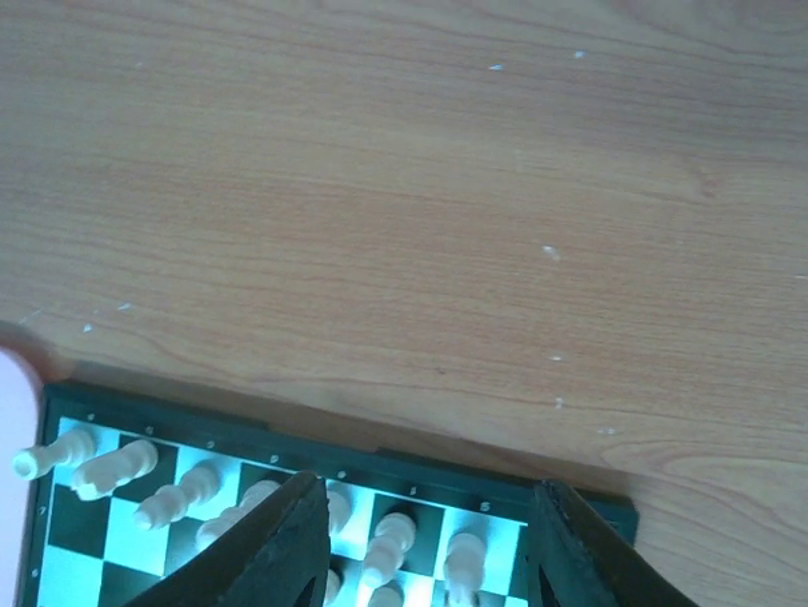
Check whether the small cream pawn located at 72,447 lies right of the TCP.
no
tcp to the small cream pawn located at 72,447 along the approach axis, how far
The approach-axis offset between the TCP and the small cream pawn located at 72,447 is 4.5 inches.
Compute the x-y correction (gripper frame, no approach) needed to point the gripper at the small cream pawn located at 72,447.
To line the gripper up with the small cream pawn located at 72,447 in its own frame, it should move 6.6 inches to the left and 3.3 inches down.
